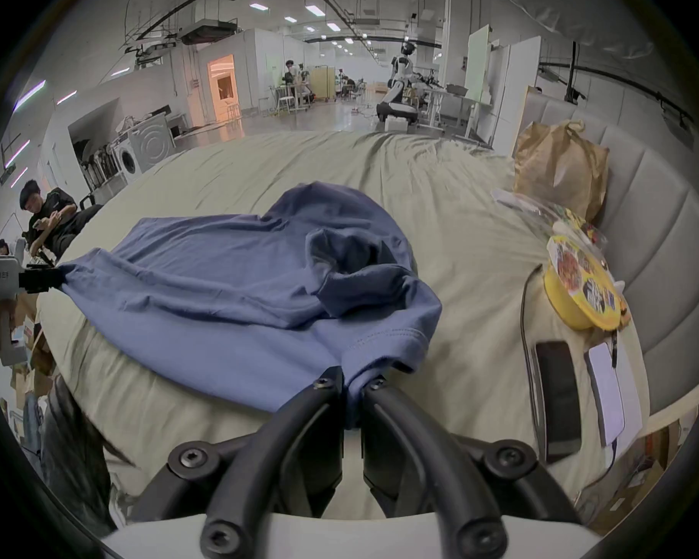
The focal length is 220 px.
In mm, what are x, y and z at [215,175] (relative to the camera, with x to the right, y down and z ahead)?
(-402, -310, 525)

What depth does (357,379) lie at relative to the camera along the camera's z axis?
0.094 metres

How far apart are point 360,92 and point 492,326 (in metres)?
7.044

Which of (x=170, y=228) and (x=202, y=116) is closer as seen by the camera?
(x=170, y=228)

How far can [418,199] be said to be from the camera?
40.2 centimetres

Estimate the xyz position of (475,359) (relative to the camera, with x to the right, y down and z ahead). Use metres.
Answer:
(0.138, 0.088, 0.203)

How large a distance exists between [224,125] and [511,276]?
6740 millimetres

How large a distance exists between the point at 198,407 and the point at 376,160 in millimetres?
639

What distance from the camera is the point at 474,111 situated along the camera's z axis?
2.629 m

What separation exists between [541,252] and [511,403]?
1.017ft

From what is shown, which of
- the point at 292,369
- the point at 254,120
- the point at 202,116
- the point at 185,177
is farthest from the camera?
the point at 202,116

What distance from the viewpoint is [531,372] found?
0.601 feet

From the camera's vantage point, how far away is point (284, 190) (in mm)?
428

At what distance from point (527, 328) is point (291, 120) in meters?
4.915

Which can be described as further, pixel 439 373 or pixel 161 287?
pixel 161 287

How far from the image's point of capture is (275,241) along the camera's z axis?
0.288 m

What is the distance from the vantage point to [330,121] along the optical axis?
3251 mm

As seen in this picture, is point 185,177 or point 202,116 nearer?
point 185,177

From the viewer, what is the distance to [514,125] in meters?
1.609

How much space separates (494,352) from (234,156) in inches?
35.29

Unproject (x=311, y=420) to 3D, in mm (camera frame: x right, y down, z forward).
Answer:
(-13, 49, 66)

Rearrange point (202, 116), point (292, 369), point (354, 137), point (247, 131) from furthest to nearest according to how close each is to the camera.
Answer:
point (202, 116) → point (247, 131) → point (354, 137) → point (292, 369)

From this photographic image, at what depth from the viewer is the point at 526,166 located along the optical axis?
39.2 centimetres
